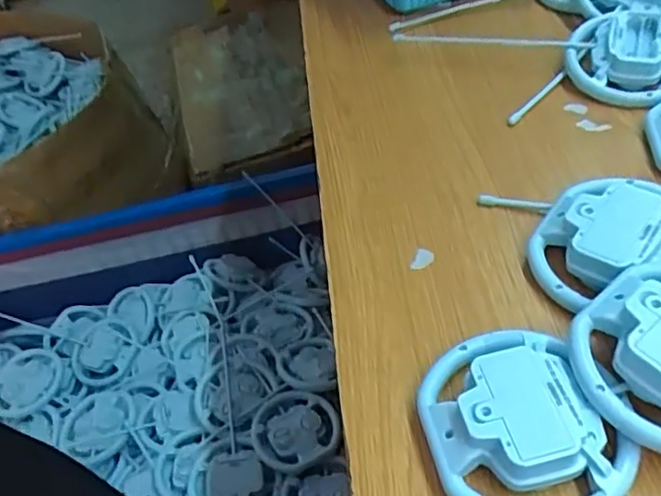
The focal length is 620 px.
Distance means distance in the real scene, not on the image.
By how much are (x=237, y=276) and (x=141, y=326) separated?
0.171 meters

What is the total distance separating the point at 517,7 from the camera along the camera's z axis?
0.643 metres

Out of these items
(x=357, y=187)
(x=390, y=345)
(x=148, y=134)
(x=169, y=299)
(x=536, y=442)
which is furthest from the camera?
(x=148, y=134)

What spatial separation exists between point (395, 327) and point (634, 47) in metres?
0.328

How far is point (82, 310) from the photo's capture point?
1.077 metres

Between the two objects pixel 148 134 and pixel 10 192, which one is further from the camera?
pixel 148 134

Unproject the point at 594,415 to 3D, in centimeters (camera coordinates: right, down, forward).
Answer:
(12.5, 7.9, 28.7)

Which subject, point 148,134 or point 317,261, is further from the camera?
point 148,134

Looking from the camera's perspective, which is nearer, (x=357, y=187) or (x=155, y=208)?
(x=357, y=187)

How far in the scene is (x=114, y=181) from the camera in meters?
1.249

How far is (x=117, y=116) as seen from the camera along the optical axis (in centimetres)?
122.5

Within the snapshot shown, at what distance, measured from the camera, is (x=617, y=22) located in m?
0.512

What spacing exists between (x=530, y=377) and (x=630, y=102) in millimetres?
297

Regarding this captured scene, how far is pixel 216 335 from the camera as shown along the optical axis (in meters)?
0.906

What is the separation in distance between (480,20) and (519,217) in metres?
0.325

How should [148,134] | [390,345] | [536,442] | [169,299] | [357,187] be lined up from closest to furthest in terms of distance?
[536,442]
[390,345]
[357,187]
[169,299]
[148,134]

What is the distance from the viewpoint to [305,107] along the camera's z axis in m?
1.446

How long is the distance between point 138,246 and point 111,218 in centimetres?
6.6

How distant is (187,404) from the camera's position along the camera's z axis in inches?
32.70

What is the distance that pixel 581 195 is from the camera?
0.375 m

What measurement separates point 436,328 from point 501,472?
0.332 ft

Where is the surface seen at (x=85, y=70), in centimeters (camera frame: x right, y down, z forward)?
(-50.3, -36.5, 131.3)

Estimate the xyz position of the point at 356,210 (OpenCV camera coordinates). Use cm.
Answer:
(1.9, -2.7, 45.0)
